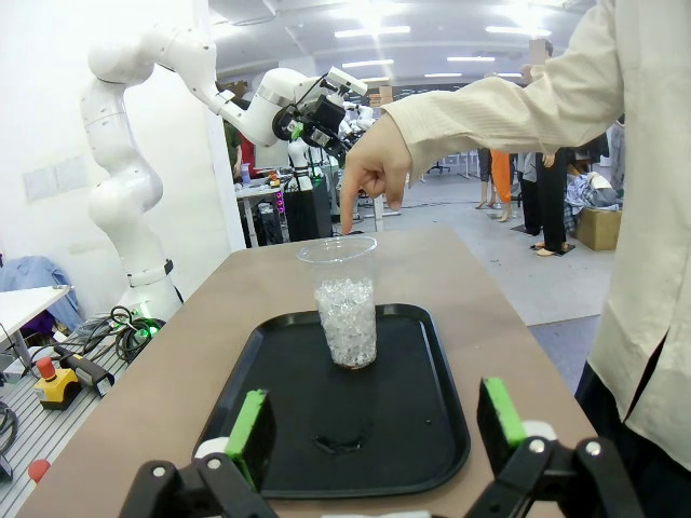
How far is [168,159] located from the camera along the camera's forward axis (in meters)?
1.83

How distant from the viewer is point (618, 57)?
31.9cm

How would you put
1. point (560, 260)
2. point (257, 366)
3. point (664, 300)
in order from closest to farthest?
point (664, 300), point (257, 366), point (560, 260)

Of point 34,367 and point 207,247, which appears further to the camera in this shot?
point 207,247

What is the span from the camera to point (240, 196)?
291.5 cm

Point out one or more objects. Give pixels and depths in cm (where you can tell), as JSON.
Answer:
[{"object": "black tray", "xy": [432, 433], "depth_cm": 33.2}, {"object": "clear plastic iced cup", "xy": [348, 308]}]

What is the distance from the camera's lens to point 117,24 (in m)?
1.56

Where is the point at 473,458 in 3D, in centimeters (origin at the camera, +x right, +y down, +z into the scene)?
(11.4, 15.9, 29.6)

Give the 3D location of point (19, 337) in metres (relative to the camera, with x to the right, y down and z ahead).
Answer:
(-1.130, 0.234, 1.054)

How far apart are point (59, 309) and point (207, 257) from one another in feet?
3.49

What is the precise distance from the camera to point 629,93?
30.6 cm

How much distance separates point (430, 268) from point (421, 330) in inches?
8.90

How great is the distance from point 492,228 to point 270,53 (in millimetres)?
4039

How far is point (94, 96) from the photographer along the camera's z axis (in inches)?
27.49

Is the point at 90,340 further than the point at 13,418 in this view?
Yes

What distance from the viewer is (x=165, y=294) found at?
899 millimetres

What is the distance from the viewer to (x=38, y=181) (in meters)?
1.93

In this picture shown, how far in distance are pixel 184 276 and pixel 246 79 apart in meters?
4.83
